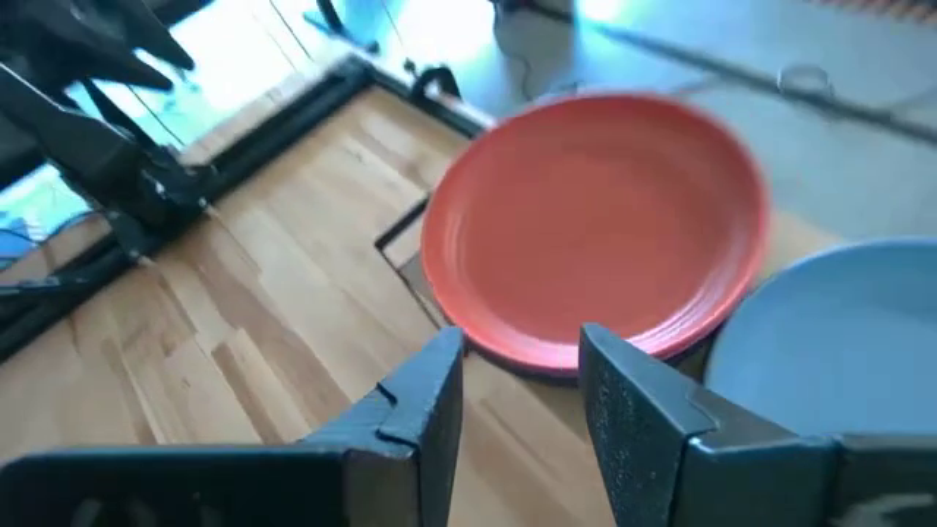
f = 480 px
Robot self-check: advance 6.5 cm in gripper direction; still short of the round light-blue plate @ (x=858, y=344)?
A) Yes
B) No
A)

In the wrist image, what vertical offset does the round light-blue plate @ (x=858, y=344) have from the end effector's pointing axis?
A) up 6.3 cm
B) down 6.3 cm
B)

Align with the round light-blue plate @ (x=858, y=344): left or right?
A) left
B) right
B)

